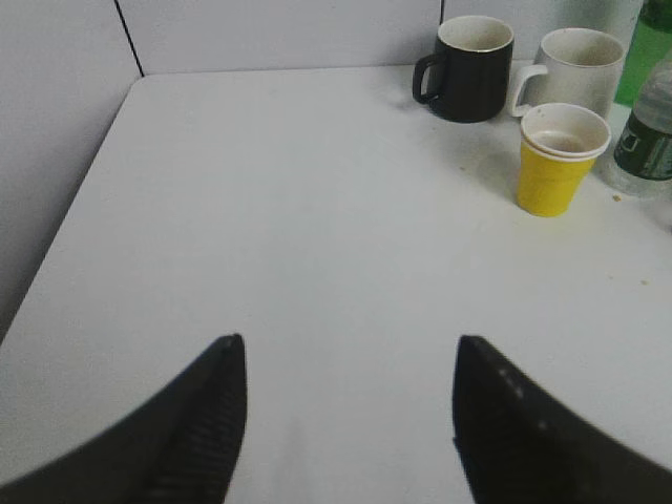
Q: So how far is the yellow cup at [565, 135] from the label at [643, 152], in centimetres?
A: 7.2 centimetres
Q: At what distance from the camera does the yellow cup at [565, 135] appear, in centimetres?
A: 46.2 centimetres
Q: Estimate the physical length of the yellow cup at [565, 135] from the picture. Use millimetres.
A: 99 millimetres
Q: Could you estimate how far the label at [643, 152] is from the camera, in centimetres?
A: 46.5 centimetres
